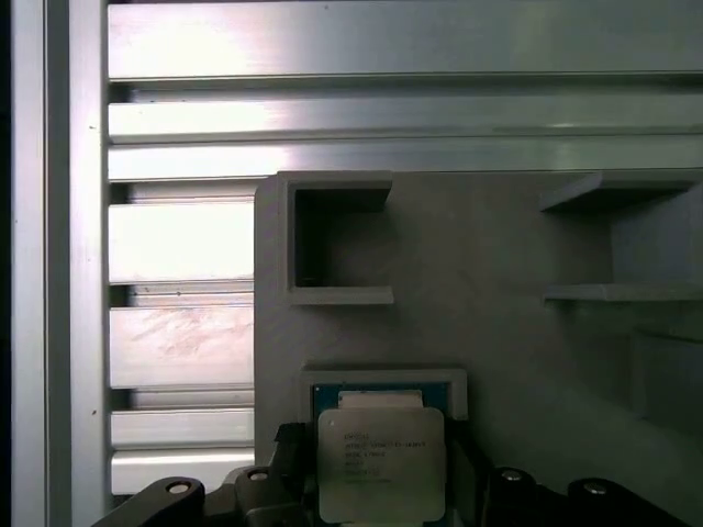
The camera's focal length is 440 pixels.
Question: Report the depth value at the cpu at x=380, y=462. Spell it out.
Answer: One hundred forty-five millimetres

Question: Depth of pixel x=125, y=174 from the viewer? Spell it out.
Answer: One hundred sixty-nine millimetres

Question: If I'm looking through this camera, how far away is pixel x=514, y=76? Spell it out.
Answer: One hundred seventy-three millimetres

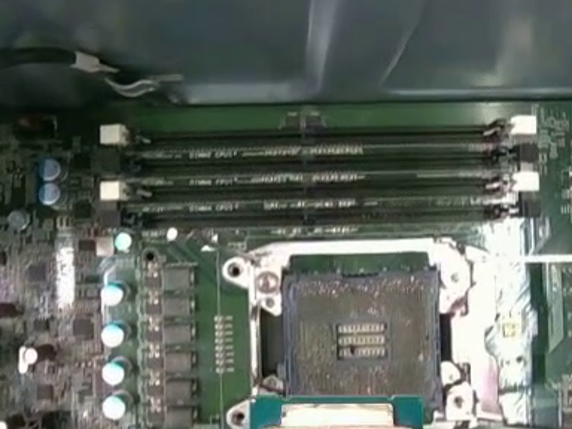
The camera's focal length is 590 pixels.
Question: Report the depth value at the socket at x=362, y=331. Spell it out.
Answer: Two hundred twenty millimetres

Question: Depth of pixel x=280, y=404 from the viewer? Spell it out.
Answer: One hundred forty-nine millimetres

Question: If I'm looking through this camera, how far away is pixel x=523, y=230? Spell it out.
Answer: Two hundred twenty-five millimetres

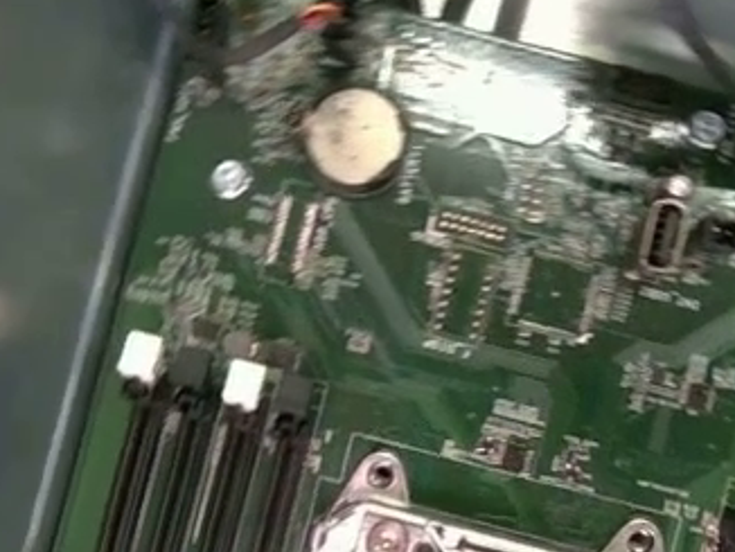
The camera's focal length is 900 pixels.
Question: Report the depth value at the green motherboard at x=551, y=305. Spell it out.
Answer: One hundred eighty-six millimetres

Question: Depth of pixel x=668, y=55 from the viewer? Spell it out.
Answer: Two hundred three millimetres

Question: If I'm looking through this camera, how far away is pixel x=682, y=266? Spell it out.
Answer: One hundred eighty-five millimetres

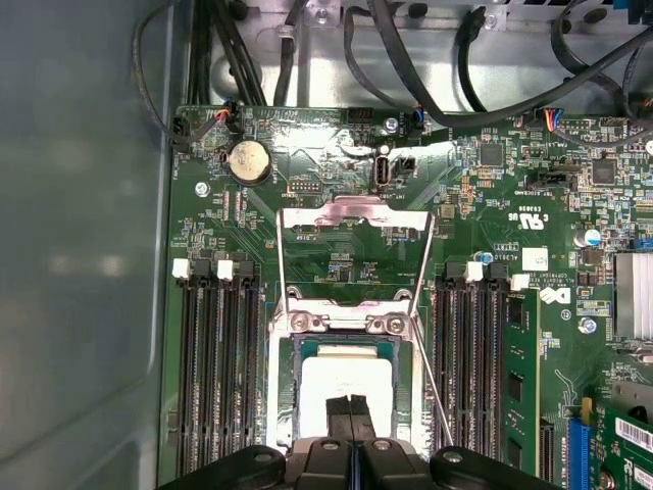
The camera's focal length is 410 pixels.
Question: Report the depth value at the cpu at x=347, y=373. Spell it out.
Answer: One hundred ninety-one millimetres

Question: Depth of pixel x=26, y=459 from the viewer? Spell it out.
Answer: One hundred eleven millimetres

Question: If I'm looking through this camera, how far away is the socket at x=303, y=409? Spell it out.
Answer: One hundred ninety millimetres

